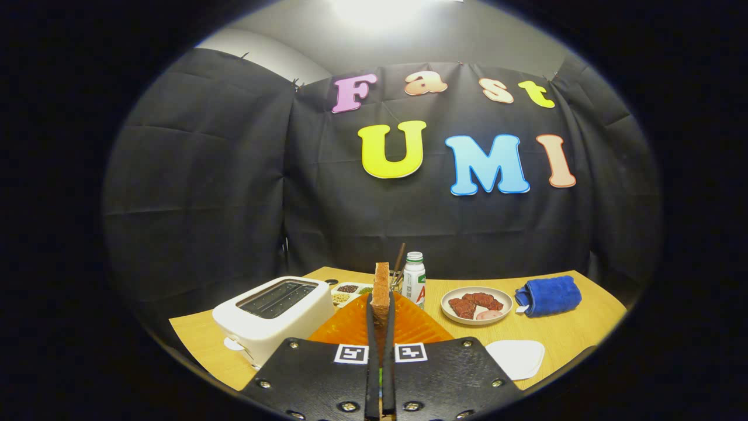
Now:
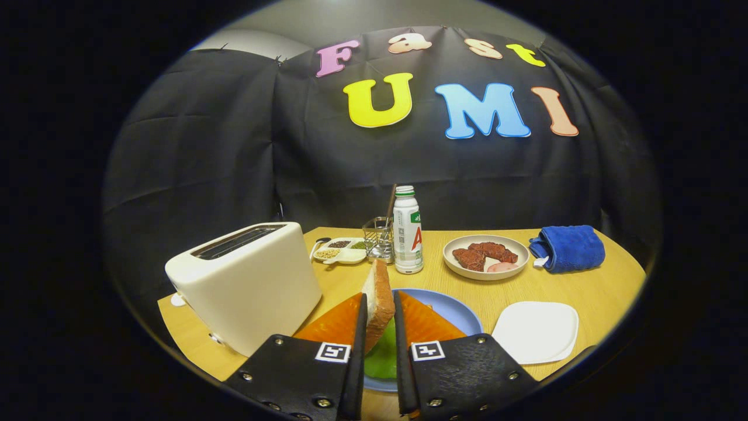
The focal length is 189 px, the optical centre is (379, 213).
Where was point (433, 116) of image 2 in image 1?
[441, 169]
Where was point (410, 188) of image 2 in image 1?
[419, 255]
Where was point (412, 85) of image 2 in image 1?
[424, 134]
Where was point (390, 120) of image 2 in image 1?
[400, 173]
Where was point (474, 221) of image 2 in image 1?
[469, 270]
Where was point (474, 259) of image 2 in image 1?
[466, 308]
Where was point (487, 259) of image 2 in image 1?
[477, 308]
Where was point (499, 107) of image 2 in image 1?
[504, 162]
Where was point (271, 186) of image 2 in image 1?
[279, 220]
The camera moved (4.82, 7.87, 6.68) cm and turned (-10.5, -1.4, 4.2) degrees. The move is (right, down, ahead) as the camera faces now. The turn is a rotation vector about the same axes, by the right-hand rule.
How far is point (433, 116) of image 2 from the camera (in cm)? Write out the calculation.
In image 1: (441, 169)
Lens distortion: too large to triangulate
Depth ≈ 59.7 cm
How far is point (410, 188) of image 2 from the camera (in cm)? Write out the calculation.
In image 1: (419, 255)
Lens distortion: too large to triangulate
Depth ≈ 35.8 cm
